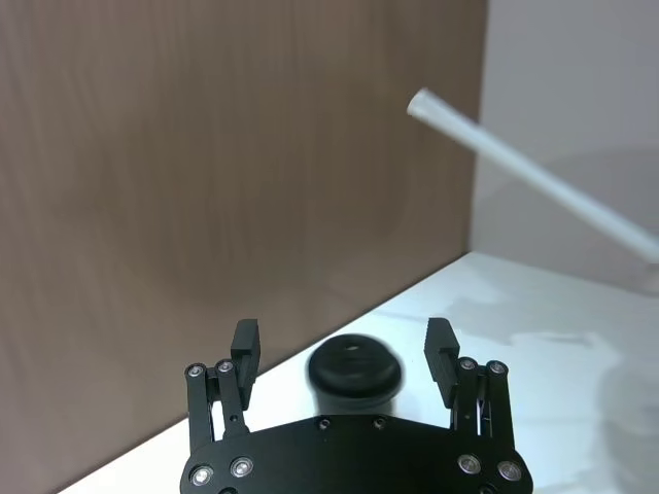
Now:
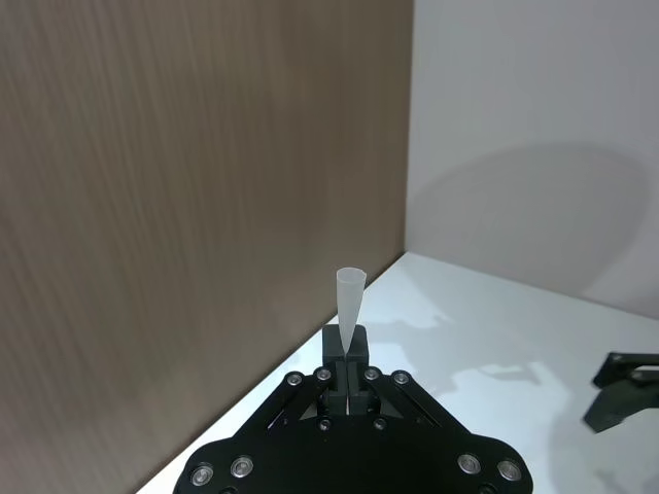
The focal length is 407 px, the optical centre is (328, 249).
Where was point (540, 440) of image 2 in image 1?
[590, 384]
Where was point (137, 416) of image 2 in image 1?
[255, 318]
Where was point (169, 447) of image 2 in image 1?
[271, 356]
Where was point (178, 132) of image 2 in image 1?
[311, 104]
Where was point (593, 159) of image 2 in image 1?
[649, 158]
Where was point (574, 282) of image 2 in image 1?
[633, 277]
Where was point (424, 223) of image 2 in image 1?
[489, 223]
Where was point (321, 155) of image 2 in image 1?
[406, 144]
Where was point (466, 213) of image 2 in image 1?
[529, 212]
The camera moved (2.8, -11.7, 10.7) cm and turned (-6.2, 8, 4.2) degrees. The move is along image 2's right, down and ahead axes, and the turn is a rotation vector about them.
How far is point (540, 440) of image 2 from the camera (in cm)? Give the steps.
In image 1: (590, 384)
Lens distortion: small
Corrected for the turn = (590, 384) rotated by (6.2, -8, -4.2) degrees = (517, 313)
Shift in y = 313 - 440 = -127 px
Pixels from centre = 313 - 249 = 64 px
Depth = (focal length * move down - pixels from centre * move ahead) / shift = (407 * (-11.7) - 64 * 10.7) / (-127) = (-4761.9 - 684.8) / (-127) = -5446.7 / (-127) = 42.9 cm
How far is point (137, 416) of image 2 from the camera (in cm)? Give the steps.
In image 1: (255, 318)
Lens distortion: small
Corrected for the turn = (255, 318) rotated by (6.2, -8, -4.2) degrees = (200, 282)
Shift in y = 282 - 416 = -134 px
Pixels from centre = 282 - 249 = 33 px
Depth = (focal length * move down - pixels from centre * move ahead) / shift = (407 * (-11.7) - 33 * 10.7) / (-134) = (-4761.9 - 353.1) / (-134) = -5115 / (-134) = 38.2 cm
